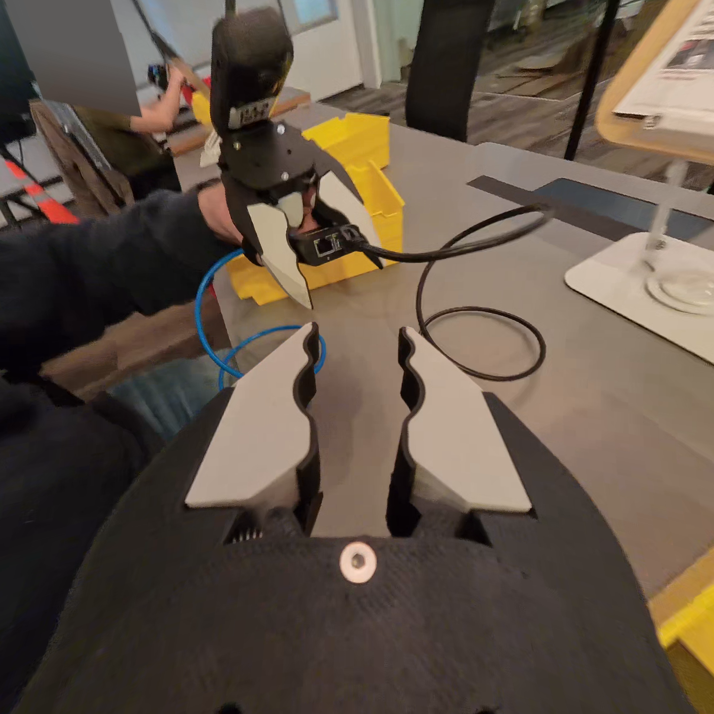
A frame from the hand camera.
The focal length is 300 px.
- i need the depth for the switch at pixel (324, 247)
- 23.9 cm
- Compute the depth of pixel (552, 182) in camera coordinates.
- 58.0 cm
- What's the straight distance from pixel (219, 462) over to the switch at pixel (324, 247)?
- 20.3 cm
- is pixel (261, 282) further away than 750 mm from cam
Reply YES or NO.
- NO
